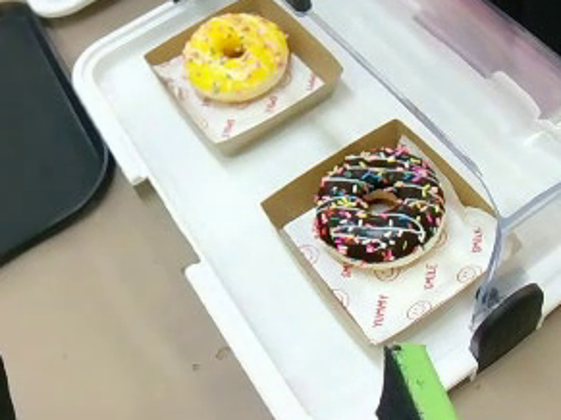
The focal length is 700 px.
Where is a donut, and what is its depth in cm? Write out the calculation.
Location: (382, 197)
Opposite edges: (317, 207), (444, 207)
Span in the image = 444 - 317 = 127 px
Physical span: about 9.0 cm
Distance from the camera = focal length * physical span / span in the image = 700 * 9.0 / 127 = 49.6 cm
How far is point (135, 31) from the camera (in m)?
0.680
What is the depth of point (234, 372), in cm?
47.6
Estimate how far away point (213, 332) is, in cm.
49.9
